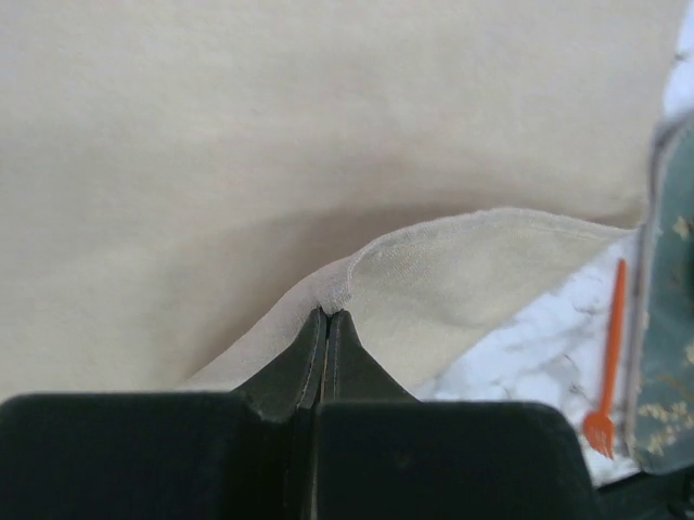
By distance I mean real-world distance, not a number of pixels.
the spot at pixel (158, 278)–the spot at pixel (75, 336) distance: 5.8 cm
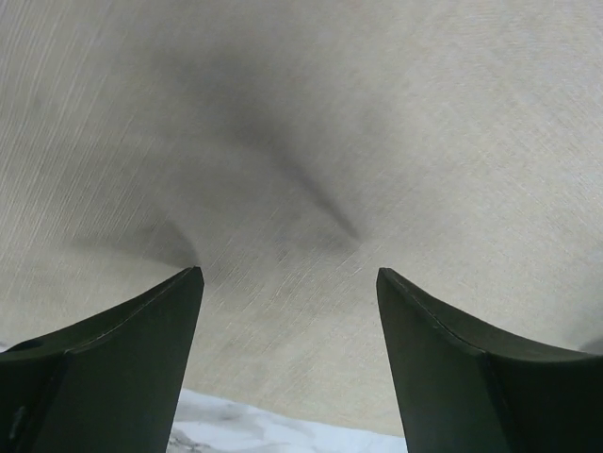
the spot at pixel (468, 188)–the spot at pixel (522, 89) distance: 4.2 cm
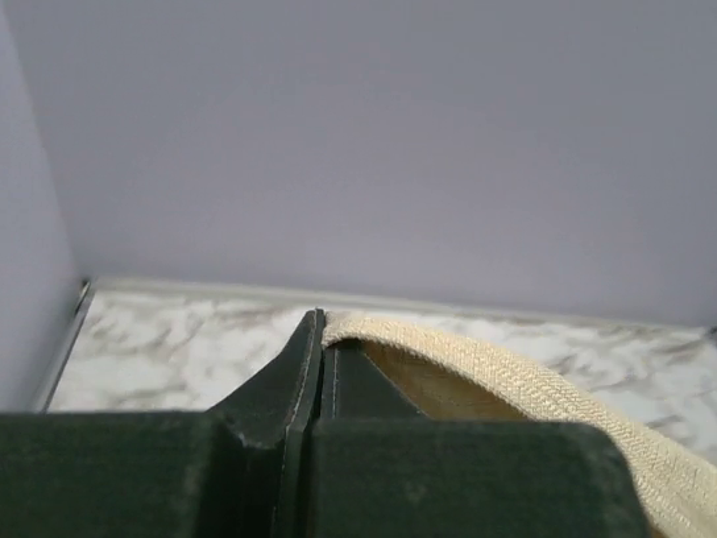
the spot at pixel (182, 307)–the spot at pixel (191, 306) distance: 1.4 cm
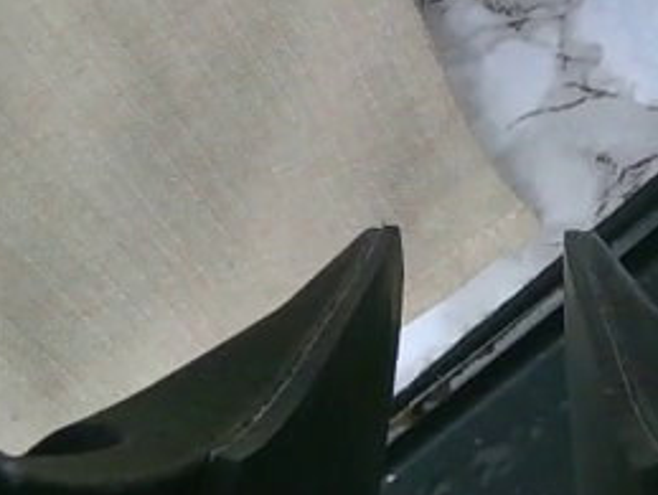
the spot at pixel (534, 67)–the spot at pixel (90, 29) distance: 8.1 cm
